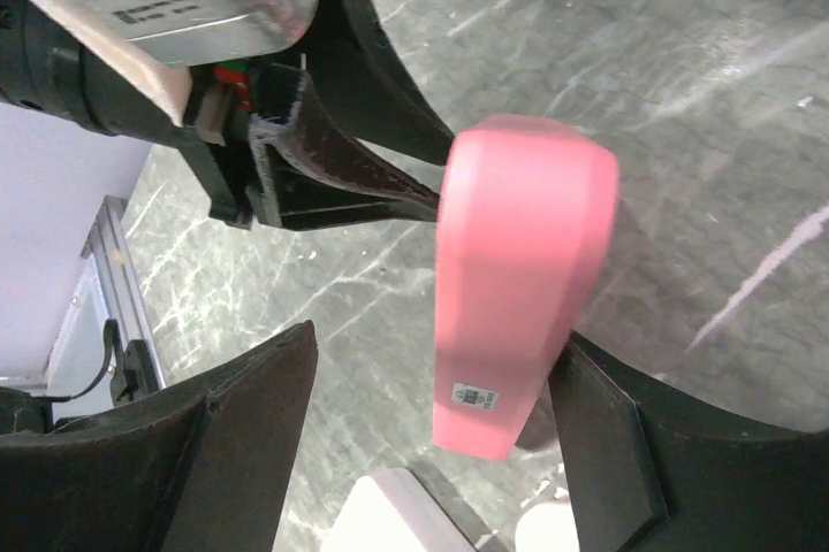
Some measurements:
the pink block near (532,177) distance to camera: 9 cm
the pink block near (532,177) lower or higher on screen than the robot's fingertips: higher
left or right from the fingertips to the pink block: right
